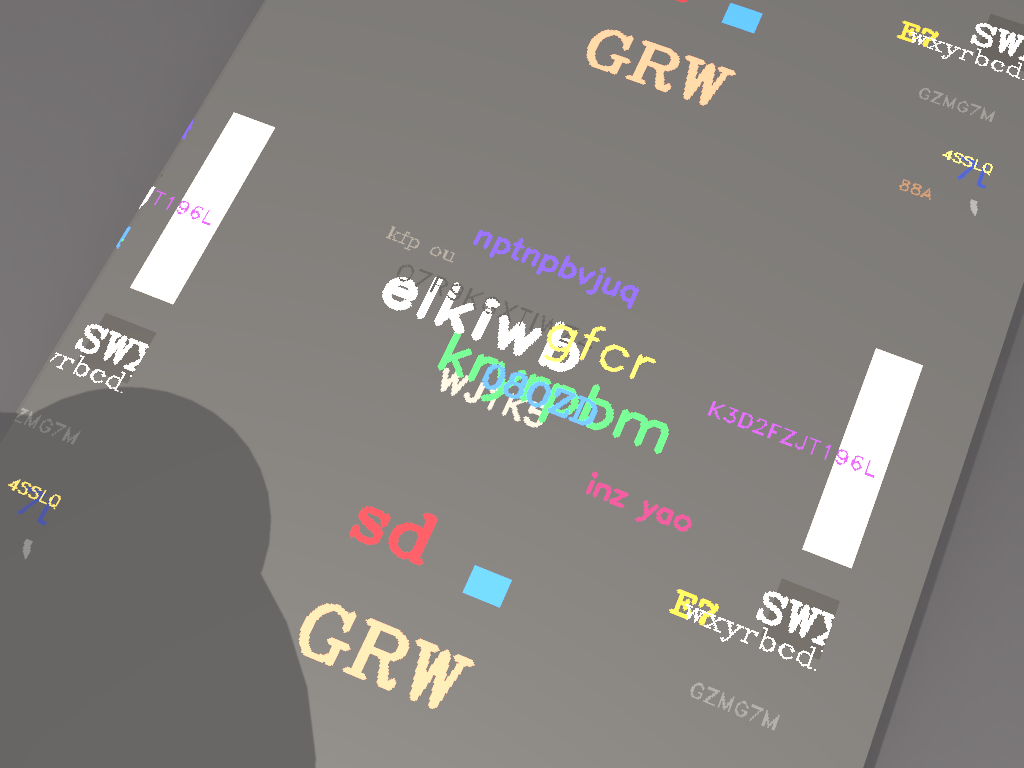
- the spot at pixel [609, 130] z-depth: 30.2 cm
- the spot at pixel [290, 344] depth (from camera): 28.3 cm
- viewer distance to the spot at pixel [1019, 150]: 30.2 cm
- measured distance the spot at pixel [941, 275] to the spot at pixel [114, 256]: 14.0 cm
- camera range to the spot at pixel [256, 527]: 26.9 cm
- estimated 3D distance, the spot at pixel [609, 130] to the spot at pixel [290, 344]: 6.9 cm
